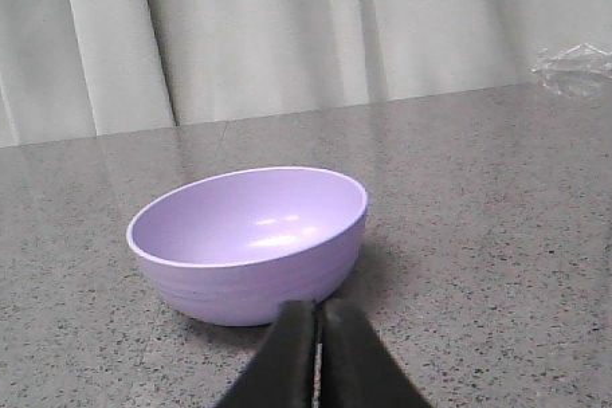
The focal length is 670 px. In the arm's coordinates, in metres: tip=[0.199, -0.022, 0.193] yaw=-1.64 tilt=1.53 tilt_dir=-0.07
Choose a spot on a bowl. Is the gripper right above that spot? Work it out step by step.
Bowl: pixel (234, 244)
Going straight down, the gripper lands: below the image
Gap right in the image ≈ -0.064 m
Gap up in the image ≈ 0.274 m
Image right, in the arm's axes = (cos(yaw), sin(yaw)) = (cos(-1.64), sin(-1.64)) = (-0.069, -0.998)
Image up, in the arm's axes = (-sin(yaw), cos(yaw)) = (0.998, -0.069)
Move = gap right · image right + gap up · image up = -0.064 · (-0.069, -0.998) + 0.274 · (0.998, -0.069) = (0.278, 0.045) m
Target = tip + move = (0.199, -0.022) + (0.278, 0.045) = (0.477, 0.023) m
Distance to move = √(0.278² + 0.045²) = 0.282 m
Lined up (within 0.02 m)? 0.282 ≥ 0.02, so no
